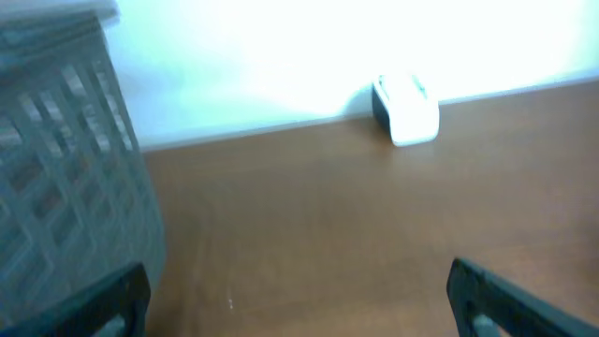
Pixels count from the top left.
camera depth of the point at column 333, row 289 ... 32.5 centimetres
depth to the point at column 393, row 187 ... 44.8 centimetres
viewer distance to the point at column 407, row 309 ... 30.0 centimetres
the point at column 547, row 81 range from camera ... 66.7 centimetres
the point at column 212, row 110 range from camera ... 61.9 centimetres
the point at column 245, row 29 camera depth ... 54.3 centimetres
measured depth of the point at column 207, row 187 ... 49.9 centimetres
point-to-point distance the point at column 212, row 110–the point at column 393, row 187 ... 38.7 centimetres
